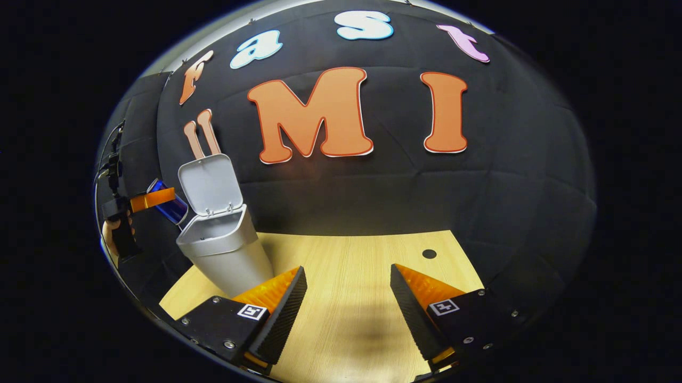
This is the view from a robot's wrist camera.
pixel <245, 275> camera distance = 13 inches
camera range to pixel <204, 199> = 16 inches
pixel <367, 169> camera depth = 20 inches
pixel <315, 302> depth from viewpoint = 15 inches
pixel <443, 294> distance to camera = 3 inches
